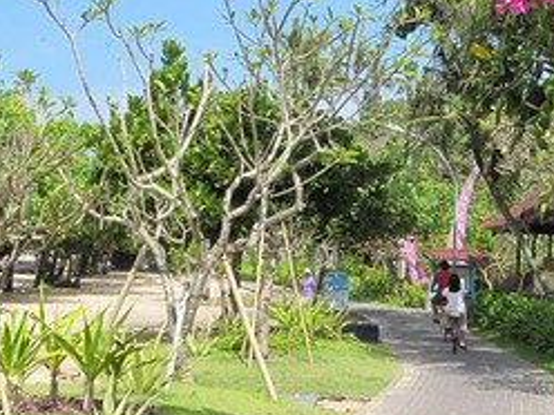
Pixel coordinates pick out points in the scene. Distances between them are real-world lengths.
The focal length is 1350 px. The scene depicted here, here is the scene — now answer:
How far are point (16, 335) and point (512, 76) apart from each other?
589cm

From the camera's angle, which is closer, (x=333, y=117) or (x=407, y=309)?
(x=333, y=117)

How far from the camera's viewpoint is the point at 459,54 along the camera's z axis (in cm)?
1848

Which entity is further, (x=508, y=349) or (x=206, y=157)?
(x=508, y=349)

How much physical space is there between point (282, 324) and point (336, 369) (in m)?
4.52

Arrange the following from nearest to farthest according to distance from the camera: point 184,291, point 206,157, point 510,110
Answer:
point 510,110, point 184,291, point 206,157

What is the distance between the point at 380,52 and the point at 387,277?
41.2m

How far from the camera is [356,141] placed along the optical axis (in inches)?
1081

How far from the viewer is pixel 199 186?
80.7ft

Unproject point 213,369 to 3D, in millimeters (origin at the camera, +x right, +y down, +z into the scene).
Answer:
(-947, 2431, 20382)

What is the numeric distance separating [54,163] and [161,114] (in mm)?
11336

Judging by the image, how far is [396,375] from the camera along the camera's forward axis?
22429mm

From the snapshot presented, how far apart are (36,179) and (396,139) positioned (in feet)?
75.1

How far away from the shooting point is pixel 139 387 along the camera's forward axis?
12.5m

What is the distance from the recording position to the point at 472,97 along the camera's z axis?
32.0 ft

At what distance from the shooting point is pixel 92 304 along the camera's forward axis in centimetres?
4543

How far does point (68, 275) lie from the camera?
62.4m

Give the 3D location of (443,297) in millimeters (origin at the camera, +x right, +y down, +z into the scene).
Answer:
(4156, 2262, 33460)

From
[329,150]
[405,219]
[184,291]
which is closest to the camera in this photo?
[184,291]

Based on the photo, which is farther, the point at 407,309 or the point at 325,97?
the point at 407,309

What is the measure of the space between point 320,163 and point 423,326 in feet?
43.1

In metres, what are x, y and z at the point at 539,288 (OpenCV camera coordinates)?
(6.84, 2.13, 34.75)

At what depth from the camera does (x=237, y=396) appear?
16739mm
